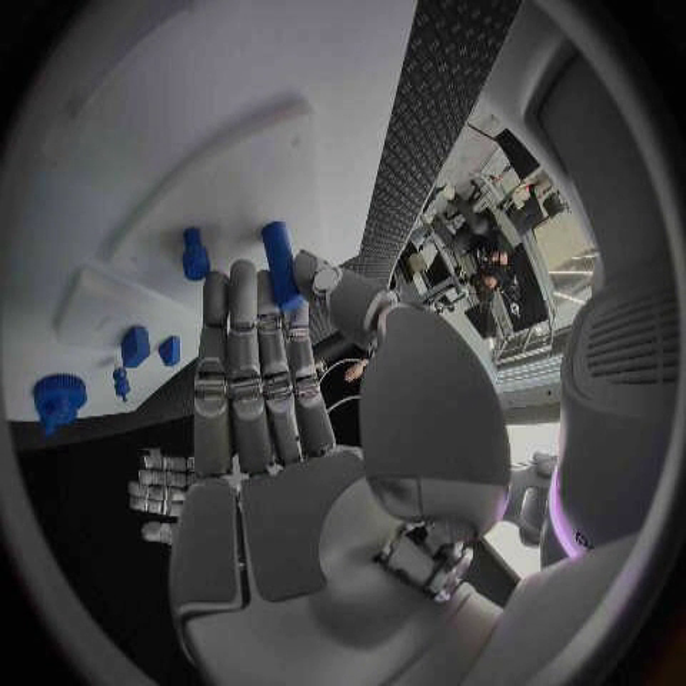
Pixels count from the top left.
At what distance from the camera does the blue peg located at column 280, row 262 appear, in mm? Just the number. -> 103
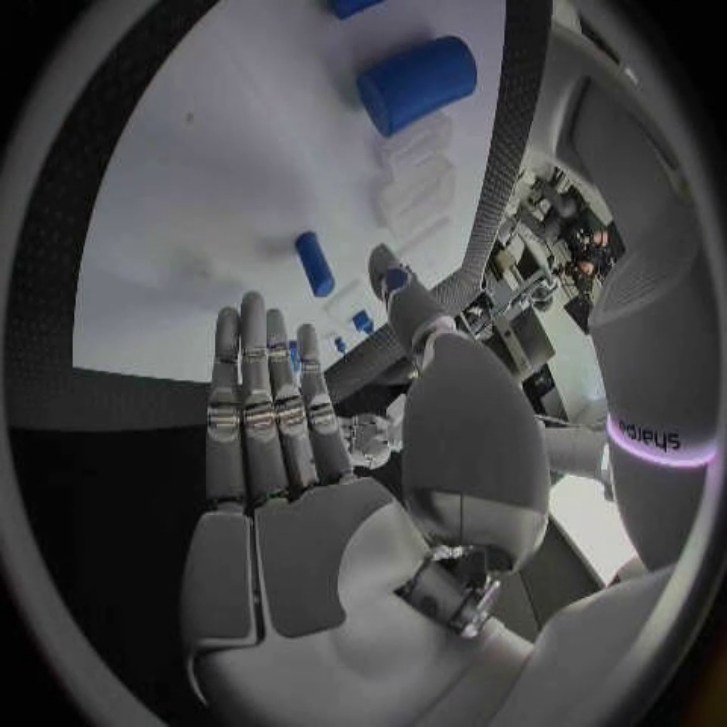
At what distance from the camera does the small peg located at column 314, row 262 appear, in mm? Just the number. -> 126
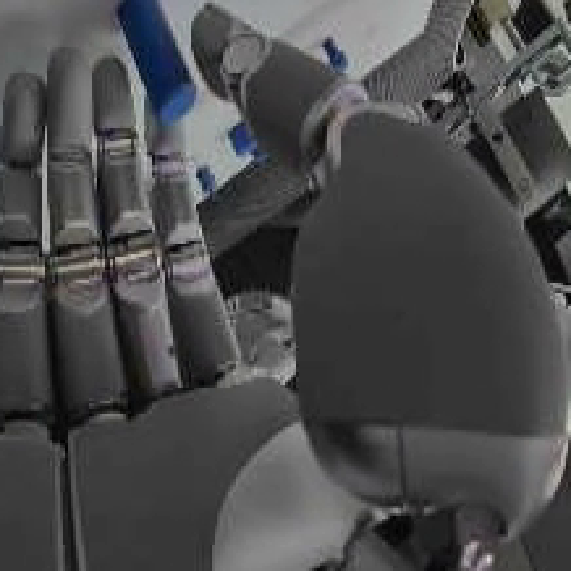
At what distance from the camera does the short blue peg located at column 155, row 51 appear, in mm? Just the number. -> 97
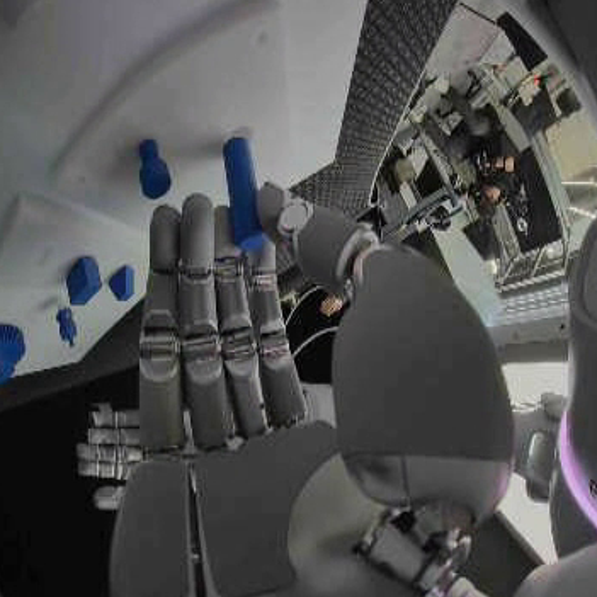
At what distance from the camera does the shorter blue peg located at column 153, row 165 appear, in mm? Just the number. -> 78
